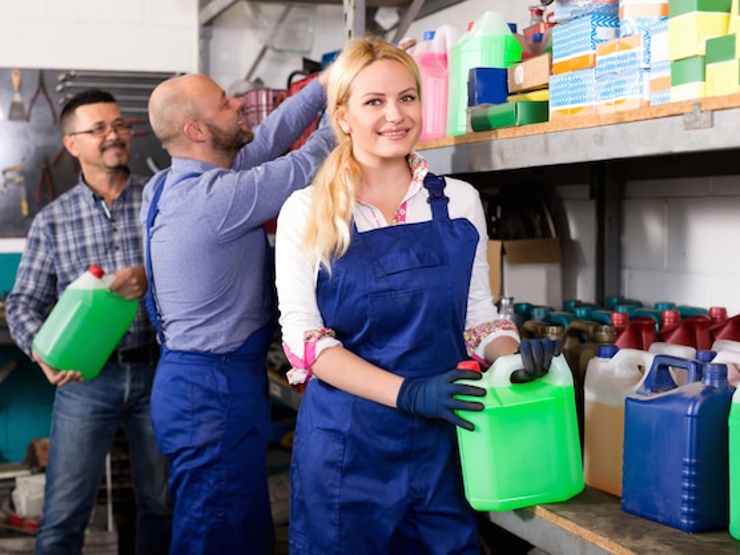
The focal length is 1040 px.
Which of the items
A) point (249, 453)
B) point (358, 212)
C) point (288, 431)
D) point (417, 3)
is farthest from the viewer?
point (288, 431)

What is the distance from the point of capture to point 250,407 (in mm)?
2927

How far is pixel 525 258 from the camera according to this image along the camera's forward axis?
3.21 metres

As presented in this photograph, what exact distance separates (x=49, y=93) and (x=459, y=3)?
2.05 meters

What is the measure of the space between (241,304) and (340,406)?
787 millimetres

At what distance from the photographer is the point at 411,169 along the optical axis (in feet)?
7.64

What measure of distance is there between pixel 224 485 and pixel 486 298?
1004 millimetres

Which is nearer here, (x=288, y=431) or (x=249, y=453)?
(x=249, y=453)

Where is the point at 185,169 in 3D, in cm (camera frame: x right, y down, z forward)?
(-53, -31, 298)

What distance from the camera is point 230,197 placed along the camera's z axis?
2.77 metres

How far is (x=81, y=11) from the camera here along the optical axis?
489cm

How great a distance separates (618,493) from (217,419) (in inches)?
46.9

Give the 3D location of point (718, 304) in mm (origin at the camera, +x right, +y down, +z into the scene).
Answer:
(944, 72, 2843)

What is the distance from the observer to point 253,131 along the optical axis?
129 inches

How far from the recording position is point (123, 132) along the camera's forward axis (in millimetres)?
3768

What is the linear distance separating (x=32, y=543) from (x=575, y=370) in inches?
105

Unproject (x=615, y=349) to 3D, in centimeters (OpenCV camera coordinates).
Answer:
(50, 15, 214)

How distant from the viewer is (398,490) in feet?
7.15

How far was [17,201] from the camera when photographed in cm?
490

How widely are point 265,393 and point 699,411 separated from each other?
4.89 ft

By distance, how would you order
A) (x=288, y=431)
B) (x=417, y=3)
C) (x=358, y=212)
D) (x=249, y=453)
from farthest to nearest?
(x=288, y=431), (x=417, y=3), (x=249, y=453), (x=358, y=212)

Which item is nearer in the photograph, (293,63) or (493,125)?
(493,125)

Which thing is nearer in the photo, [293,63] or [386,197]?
[386,197]
